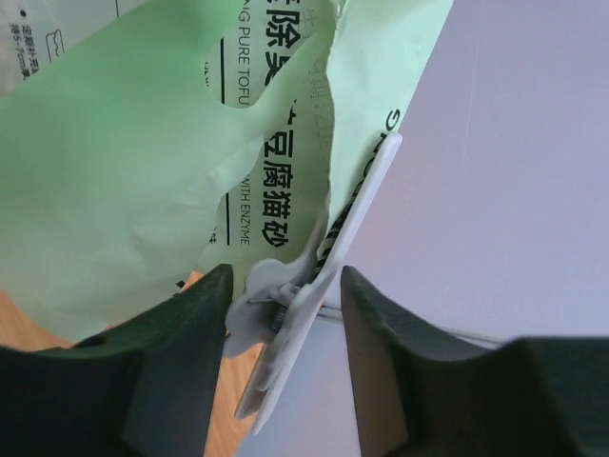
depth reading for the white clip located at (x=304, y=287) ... 13 centimeters.
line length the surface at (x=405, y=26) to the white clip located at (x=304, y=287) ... 9 centimeters.
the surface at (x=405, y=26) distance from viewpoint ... 11 centimeters.
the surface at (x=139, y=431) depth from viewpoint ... 7 centimeters.
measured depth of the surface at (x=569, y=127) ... 50 centimeters.
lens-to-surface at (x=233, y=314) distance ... 13 centimeters.
